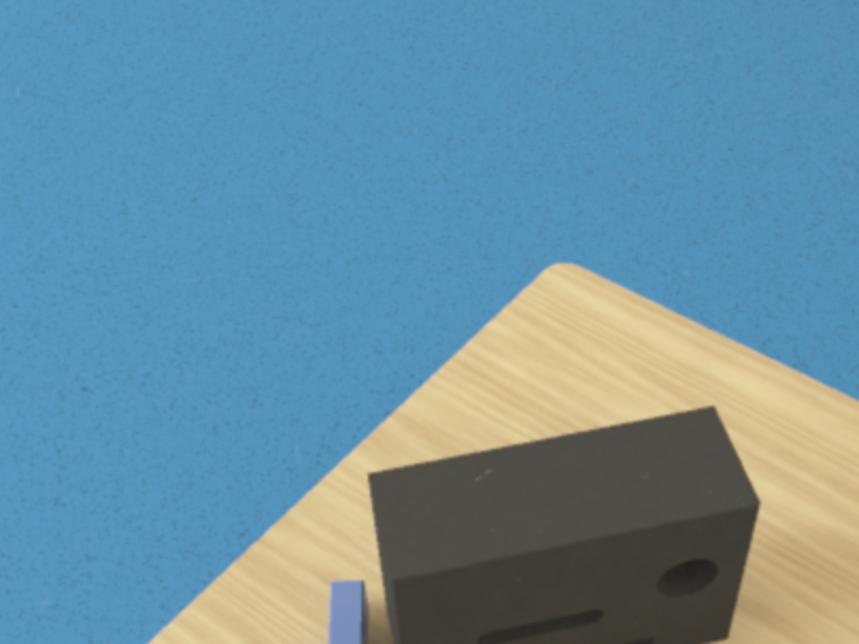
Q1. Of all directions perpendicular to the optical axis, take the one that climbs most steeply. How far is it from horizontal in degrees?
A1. 46

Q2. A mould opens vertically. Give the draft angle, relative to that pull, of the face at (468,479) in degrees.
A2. 90

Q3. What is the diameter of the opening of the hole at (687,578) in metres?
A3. 0.021

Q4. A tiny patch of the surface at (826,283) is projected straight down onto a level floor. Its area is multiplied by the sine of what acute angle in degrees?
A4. 90

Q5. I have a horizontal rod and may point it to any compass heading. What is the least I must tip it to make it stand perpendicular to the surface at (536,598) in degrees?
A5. 0

